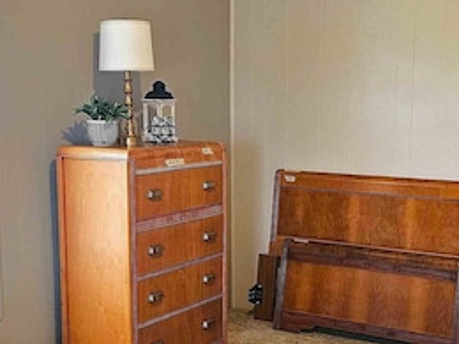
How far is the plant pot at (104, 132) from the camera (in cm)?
354.9
